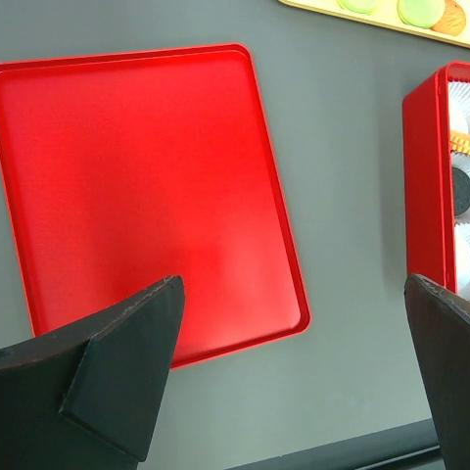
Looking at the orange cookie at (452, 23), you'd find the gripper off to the left in this shot.
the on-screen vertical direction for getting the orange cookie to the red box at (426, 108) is down
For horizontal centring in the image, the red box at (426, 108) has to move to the left.
